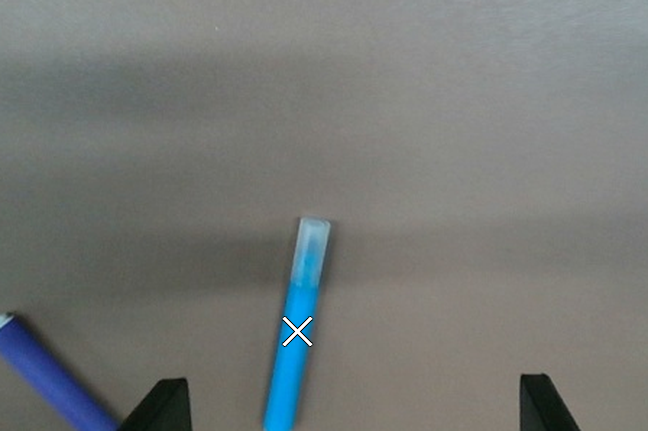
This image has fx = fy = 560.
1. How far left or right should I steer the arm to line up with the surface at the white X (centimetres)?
3.9 cm left
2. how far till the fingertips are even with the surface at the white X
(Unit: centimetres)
roughly 13.4 cm
